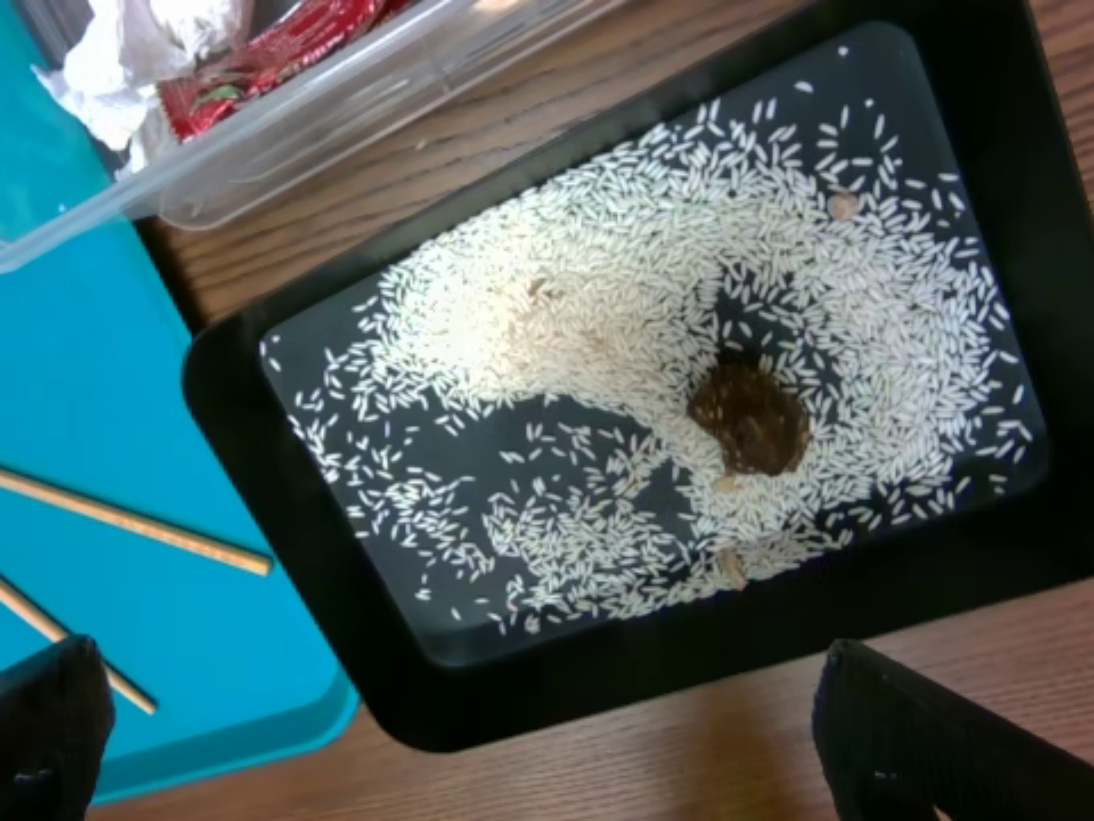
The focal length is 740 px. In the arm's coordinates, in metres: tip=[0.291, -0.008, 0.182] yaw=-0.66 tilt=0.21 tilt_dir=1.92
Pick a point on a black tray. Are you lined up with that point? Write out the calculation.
Black tray: at (1065, 532)
Going straight down, the gripper lands at: (551, 344)
Error right in the picture ≈ 0.172 m
Error up in the picture ≈ -0.052 m
Picture right, in the arm's axes = (cos(yaw), sin(yaw)) = (cos(-0.66), sin(-0.66)) = (0.790, -0.613)
Picture up, in the arm's axes = (-sin(yaw), cos(yaw)) = (0.613, 0.790)
Move = error right · picture right + error up · picture up = 0.172 · (0.790, -0.613) + (-0.052) · (0.613, 0.790) = (0.104, -0.147) m
Goal = tip + move = (0.291, -0.008) + (0.104, -0.147) = (0.395, -0.155) m
Length of the move = √(0.104² + (-0.147)²) = 0.180 m
Lined up (within 0.02 m)? 0.180 ≥ 0.02, so no
